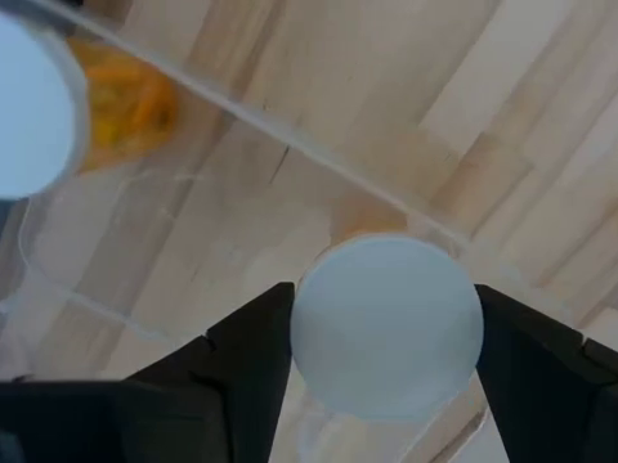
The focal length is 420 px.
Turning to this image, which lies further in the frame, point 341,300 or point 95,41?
point 95,41

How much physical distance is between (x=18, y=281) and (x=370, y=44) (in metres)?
0.187

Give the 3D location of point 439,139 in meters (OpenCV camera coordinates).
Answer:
(0.052, -0.036, 0.160)

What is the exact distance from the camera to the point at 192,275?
193 millimetres

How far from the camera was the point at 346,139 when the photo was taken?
165 millimetres

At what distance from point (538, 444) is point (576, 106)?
131mm

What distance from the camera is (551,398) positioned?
66mm

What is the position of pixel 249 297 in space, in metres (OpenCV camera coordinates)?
(-0.027, 0.030, 0.193)

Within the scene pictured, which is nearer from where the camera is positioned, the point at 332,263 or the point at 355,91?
the point at 332,263

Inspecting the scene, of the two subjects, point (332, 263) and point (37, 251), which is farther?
point (37, 251)

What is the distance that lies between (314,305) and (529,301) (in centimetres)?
13.1

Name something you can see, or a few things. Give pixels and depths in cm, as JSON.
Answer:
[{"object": "white cap", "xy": [386, 326], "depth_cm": 8.9}]

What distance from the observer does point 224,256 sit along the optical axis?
188 mm

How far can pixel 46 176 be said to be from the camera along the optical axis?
0.355 feet

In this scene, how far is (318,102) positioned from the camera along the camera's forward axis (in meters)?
0.162

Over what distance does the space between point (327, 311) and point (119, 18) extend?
14.0 centimetres

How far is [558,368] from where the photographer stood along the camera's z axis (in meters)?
0.064

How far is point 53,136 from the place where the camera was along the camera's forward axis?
4.12 inches
